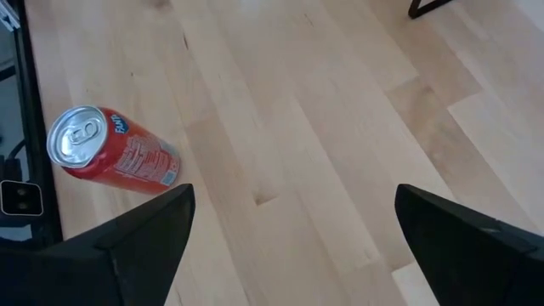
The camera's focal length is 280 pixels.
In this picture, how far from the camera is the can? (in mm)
221
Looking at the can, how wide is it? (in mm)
62
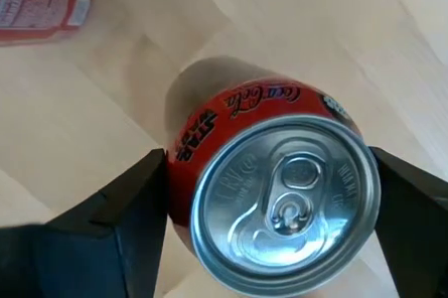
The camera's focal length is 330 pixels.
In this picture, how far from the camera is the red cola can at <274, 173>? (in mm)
86
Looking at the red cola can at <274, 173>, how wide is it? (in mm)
54
